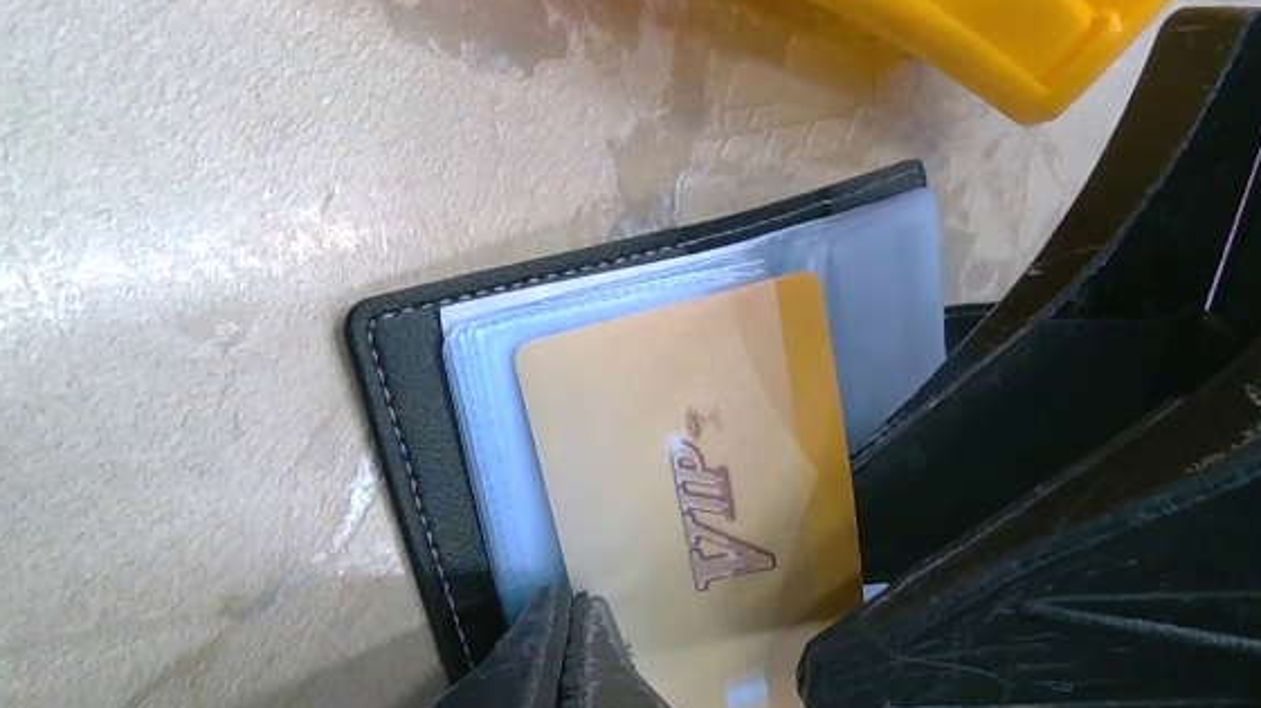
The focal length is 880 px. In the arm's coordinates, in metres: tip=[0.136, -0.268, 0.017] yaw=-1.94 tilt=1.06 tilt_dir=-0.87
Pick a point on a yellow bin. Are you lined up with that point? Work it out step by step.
Yellow bin: at (1019, 7)
Where the gripper would land if it went straight down: (540, 610)
Gap right in the picture ~ 0.097 m
Gap up in the picture ~ 0.126 m
Picture right, in the arm's axes = (cos(yaw), sin(yaw)) = (cos(-1.94), sin(-1.94)) = (-0.361, -0.933)
Picture up, in the arm's axes = (-sin(yaw), cos(yaw)) = (0.933, -0.361)
Move = gap right * picture right + gap up * picture up = 0.097 * (-0.361, -0.933) + 0.126 * (0.933, -0.361) = (0.083, -0.136) m
New position = tip + move = (0.136, -0.268) + (0.083, -0.136) = (0.219, -0.404) m
Distance to move = sqrt(0.083**2 + (-0.136)**2) = 0.159 m
Lined up (within 0.02 m)? 0.159 >= 0.02, so no
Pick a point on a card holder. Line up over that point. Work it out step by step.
Card holder: at (394, 329)
Where the gripper would land if it went straight down: (540, 610)
Gap right in the picture ~ -0.031 m
Gap up in the picture ~ 0.045 m
Picture right, in the arm's axes = (cos(yaw), sin(yaw)) = (cos(-1.94), sin(-1.94)) = (-0.361, -0.933)
Picture up, in the arm's axes = (-sin(yaw), cos(yaw)) = (0.933, -0.361)
Move = gap right * picture right + gap up * picture up = -0.031 * (-0.361, -0.933) + 0.045 * (0.933, -0.361) = (0.053, 0.013) m
New position = tip + move = (0.136, -0.268) + (0.053, 0.013) = (0.189, -0.255) m
Distance to move = sqrt(0.053**2 + 0.013**2) = 0.055 m
Already lined up (within 0.02 m)? 0.055 >= 0.02, so no
